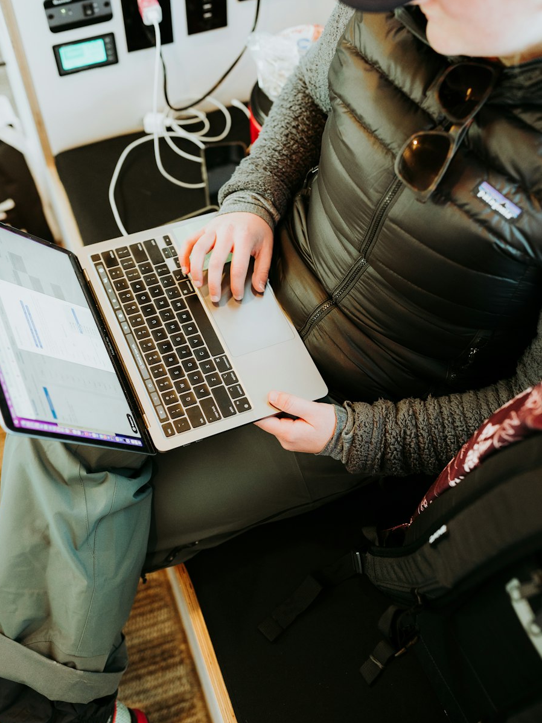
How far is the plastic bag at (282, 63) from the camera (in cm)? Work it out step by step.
Opposite edges: (319, 25), (269, 99)
Physical size ≈ 17.5 cm
Apparent size = √((319 - 269)² + (99 - 25)²) = 89 px
Focal length ≈ 610 px
Depth = focal length · physical size / apparent size = 610 · 17.5 / 89 = 119.9 cm
